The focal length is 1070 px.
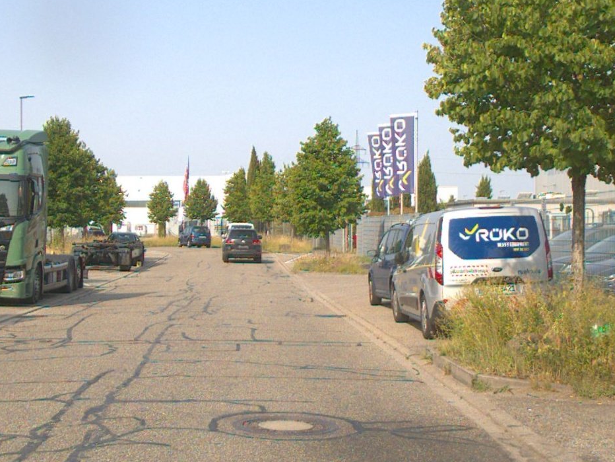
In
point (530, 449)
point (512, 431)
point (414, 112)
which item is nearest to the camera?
point (530, 449)

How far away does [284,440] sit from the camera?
784cm

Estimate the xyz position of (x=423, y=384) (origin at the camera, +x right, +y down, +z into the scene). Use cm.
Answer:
(119, 150, 1099)

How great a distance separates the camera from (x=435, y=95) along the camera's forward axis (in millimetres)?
11823

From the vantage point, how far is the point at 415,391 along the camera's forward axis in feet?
34.3

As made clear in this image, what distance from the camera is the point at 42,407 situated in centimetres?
924

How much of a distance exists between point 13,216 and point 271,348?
10745mm

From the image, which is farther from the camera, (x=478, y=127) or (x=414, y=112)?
(x=414, y=112)

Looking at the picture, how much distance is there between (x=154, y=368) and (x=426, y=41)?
183 inches

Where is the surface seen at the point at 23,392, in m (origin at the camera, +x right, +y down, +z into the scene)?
(-2.74, 1.48, 10.17)

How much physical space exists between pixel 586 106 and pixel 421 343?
476 cm

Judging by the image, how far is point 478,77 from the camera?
10.5 m

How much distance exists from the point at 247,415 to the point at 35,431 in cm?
175

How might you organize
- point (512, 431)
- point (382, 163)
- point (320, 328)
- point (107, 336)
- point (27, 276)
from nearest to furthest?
point (512, 431) < point (107, 336) < point (320, 328) < point (27, 276) < point (382, 163)

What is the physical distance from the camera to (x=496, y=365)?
10.6m

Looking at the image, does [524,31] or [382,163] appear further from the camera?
[382,163]

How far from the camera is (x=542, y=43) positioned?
10279 mm

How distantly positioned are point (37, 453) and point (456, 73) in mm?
6245

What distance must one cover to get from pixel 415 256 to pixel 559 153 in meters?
4.46

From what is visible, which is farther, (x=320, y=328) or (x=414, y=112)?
(x=414, y=112)

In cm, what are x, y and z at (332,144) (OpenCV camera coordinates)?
(99, -330, 4279)

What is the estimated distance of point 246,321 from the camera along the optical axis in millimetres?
18779

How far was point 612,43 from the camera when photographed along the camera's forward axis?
10.8 metres
